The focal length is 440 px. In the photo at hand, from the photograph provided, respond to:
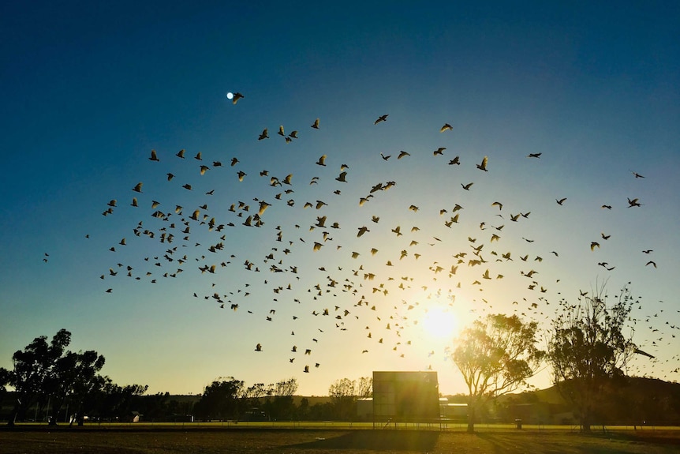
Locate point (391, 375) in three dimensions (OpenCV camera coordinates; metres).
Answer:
(6.87, 19.73, 58.22)

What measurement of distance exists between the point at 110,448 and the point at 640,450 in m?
38.7

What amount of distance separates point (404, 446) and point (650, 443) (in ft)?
80.7

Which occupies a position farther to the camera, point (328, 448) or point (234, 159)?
point (328, 448)

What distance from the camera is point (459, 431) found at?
193ft

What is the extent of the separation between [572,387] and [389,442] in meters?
40.8

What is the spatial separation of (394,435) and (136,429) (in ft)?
118

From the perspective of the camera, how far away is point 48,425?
68.4 metres

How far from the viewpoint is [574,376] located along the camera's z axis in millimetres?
65750

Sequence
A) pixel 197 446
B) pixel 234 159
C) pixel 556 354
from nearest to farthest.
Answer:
1. pixel 234 159
2. pixel 197 446
3. pixel 556 354

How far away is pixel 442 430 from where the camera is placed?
5888 centimetres

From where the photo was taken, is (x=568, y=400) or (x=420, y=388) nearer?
(x=420, y=388)

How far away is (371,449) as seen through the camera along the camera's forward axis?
110 ft

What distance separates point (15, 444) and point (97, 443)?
16.5 ft

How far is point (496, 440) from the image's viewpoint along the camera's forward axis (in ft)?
141

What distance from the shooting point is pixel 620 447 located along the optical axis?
1452 inches

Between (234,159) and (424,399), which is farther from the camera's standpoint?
(424,399)

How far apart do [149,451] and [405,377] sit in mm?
37434

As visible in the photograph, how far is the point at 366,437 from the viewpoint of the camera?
48062 mm

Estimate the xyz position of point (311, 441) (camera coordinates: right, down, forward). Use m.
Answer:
(-2.73, 20.33, 41.47)

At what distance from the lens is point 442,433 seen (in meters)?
54.5

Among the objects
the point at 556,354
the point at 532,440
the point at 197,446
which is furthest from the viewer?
the point at 556,354

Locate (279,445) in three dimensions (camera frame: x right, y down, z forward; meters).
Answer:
(-4.86, 17.59, 35.22)
